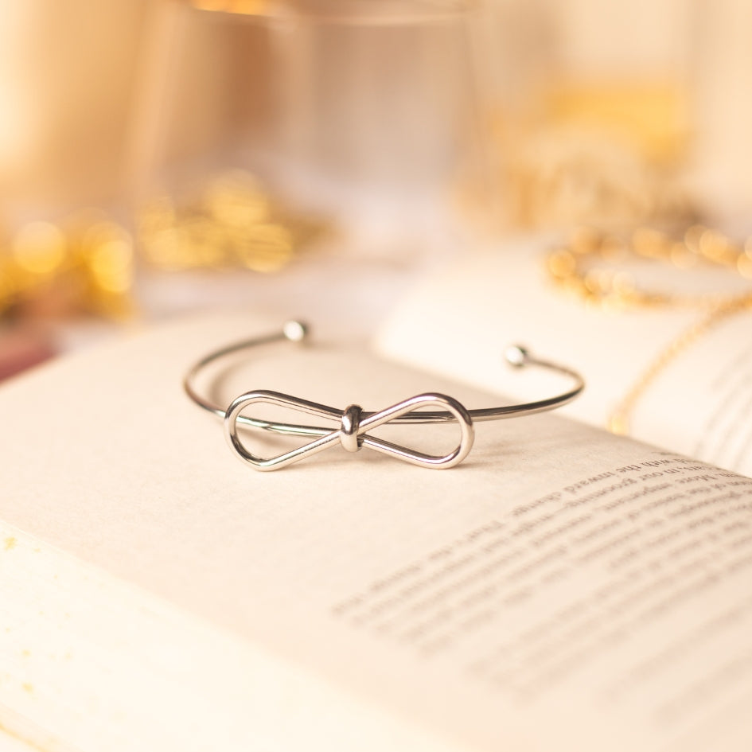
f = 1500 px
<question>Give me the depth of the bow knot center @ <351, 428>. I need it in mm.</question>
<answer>Roughly 221 millimetres.</answer>
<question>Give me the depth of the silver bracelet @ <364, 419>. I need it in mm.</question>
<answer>Roughly 222 millimetres.</answer>
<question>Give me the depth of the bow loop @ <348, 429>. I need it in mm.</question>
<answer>Roughly 221 millimetres.</answer>
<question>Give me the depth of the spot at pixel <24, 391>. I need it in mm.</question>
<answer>Roughly 255 millimetres.</answer>
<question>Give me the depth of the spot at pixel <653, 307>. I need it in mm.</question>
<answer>Roughly 289 millimetres.</answer>
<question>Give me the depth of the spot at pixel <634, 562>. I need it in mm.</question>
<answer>Roughly 202 millimetres.</answer>
